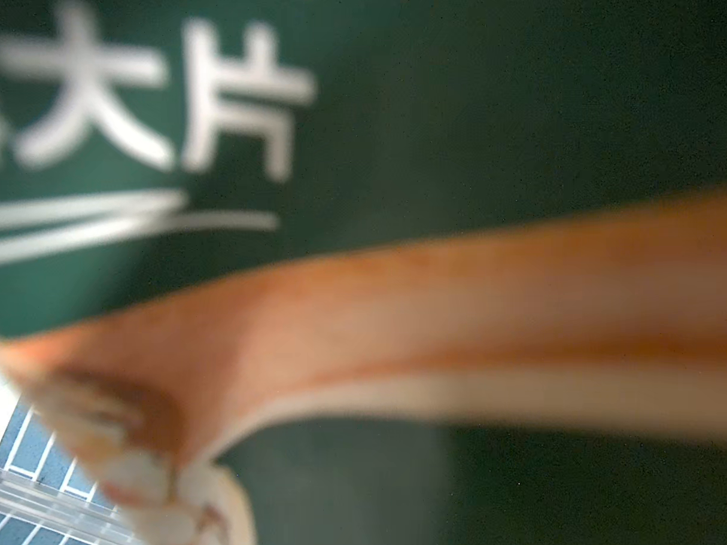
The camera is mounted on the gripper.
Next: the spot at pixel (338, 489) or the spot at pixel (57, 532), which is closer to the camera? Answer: the spot at pixel (338, 489)
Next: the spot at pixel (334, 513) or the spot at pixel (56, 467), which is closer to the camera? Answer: the spot at pixel (334, 513)
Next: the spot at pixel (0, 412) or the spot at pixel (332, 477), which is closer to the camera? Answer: the spot at pixel (332, 477)
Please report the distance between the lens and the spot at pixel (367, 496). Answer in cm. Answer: around 7.5 cm
